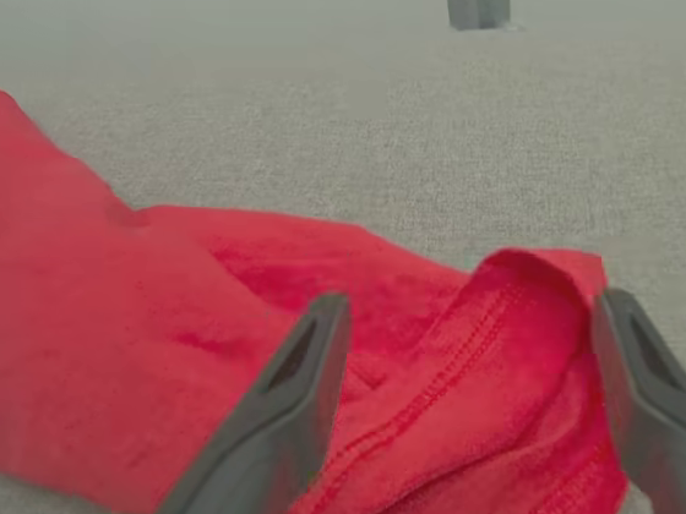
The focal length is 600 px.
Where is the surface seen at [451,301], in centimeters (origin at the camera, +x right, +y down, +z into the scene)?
(3.3, 1.4, 18.4)

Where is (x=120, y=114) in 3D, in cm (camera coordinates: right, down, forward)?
(-12.4, -8.1, 37.4)

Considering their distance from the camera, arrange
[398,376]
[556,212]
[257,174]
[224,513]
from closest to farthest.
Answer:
[224,513], [398,376], [556,212], [257,174]

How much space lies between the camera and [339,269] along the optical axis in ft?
0.660

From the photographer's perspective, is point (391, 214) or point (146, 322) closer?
point (146, 322)

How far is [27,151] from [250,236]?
14.8 centimetres

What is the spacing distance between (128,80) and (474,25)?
1.401 feet

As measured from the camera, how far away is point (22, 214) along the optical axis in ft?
0.756

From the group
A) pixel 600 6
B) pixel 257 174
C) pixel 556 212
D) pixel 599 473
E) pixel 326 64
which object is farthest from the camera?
pixel 600 6

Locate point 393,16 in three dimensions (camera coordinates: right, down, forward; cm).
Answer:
(5.8, -27.7, 69.6)

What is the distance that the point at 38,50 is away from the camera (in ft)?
2.687

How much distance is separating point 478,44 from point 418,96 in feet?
0.268

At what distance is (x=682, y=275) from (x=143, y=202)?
0.233 m

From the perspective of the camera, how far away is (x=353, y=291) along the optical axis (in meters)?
0.198

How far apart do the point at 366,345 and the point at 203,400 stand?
5.2 centimetres

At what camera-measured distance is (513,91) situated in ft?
1.034

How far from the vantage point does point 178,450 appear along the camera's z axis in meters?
0.166

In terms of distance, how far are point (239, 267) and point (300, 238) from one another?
22 mm

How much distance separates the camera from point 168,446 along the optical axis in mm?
167

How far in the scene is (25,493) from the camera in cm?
20.3

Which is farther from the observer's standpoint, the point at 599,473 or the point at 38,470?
the point at 38,470

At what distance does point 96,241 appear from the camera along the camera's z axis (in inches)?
8.21

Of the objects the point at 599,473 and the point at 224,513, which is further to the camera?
the point at 599,473
